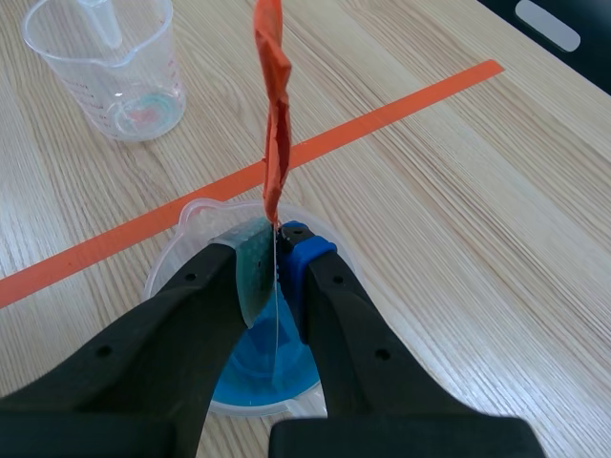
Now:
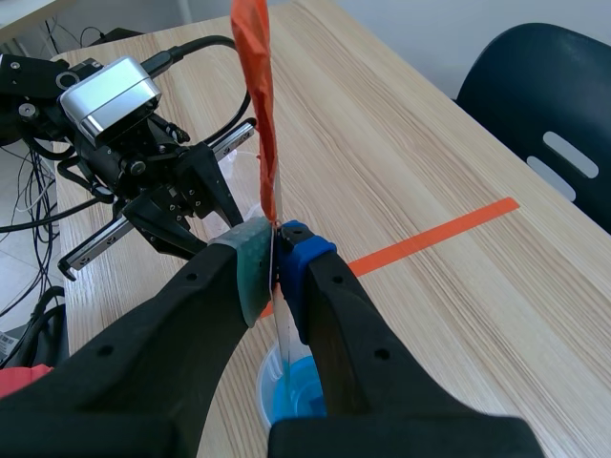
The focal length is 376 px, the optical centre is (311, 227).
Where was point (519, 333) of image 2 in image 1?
[520, 215]
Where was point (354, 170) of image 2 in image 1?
[294, 35]
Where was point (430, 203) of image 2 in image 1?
[394, 70]
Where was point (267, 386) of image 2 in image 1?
hidden
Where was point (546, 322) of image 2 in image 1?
[550, 199]
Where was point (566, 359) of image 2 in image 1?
[578, 240]
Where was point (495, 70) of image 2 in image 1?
out of view
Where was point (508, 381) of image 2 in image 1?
[511, 274]
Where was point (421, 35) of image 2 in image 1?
out of view
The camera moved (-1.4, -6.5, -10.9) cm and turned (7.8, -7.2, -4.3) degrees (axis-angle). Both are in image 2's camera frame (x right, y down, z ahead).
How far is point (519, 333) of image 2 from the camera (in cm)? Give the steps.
In image 1: (520, 215)
Lens distortion: small
With the camera's turn undone = (520, 215) rotated by (-7.8, 7.2, 4.3) degrees = (587, 287)
Parallax in x = 587 - 519 = 68 px
Pixels from centre = 587 - 311 = 276 px
Depth = (focal length * move right - pixels from centre * move ahead) / parallax = (376 * (-1.4) - 276 * (-10.9)) / 68 = (-526.4 - (-3008.4)) / 68 = 2482 / 68 = 36.5 cm
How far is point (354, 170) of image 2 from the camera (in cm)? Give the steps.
In image 1: (294, 35)
Lens distortion: small
With the camera's turn undone = (294, 35) rotated by (-7.8, 7.2, 4.3) degrees = (353, 96)
Parallax in y = 96 - 170 = -74 px
Pixels from centre = 96 - 227 = -131 px
Depth = (focal length * move down - pixels from centre * move ahead) / parallax = (376 * (-6.5) - (-131) * (-10.9)) / (-74) = (-2444 - 1427.9) / (-74) = -3871.9 / (-74) = 52.3 cm
